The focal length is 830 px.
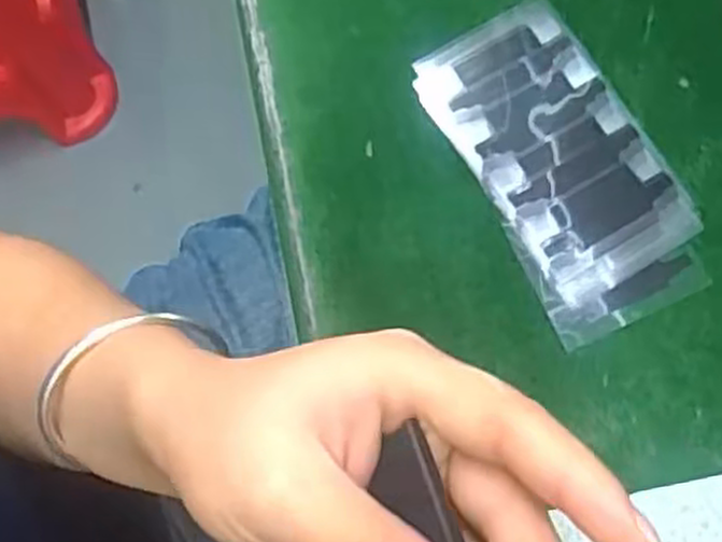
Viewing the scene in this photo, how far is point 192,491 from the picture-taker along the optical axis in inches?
7.97

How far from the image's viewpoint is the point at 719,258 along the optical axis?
0.276 meters

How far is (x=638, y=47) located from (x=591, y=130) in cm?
4.0

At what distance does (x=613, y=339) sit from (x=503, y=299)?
40 mm

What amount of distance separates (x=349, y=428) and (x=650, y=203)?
0.151m

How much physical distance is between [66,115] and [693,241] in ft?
3.350

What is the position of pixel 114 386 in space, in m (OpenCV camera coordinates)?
(-0.070, 0.035, 0.252)

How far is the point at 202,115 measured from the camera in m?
1.611

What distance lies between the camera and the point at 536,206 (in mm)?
290

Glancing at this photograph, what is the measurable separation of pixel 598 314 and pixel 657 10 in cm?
12.0

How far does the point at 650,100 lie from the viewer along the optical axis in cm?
29.9

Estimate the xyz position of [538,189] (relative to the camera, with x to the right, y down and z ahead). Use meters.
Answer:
(0.063, -0.028, 0.292)

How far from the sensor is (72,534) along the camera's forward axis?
1.028 ft

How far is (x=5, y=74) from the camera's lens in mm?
1092

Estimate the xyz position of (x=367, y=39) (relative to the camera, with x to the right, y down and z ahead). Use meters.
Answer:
(0.005, -0.083, 0.321)

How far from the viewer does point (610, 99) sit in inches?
11.70

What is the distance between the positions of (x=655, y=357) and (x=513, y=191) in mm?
76

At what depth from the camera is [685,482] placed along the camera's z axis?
0.253 meters
